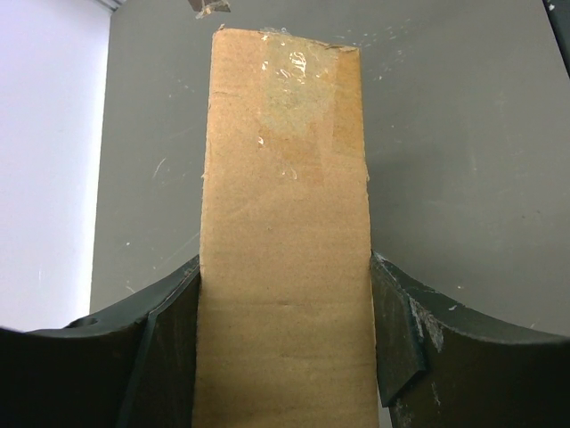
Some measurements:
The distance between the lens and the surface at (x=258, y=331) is 11 cm.
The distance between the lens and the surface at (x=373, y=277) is 13 cm.
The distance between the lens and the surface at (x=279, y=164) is 13 cm.
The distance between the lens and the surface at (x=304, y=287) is 12 cm.
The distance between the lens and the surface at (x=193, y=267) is 12 cm.
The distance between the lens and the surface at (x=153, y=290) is 10 cm.
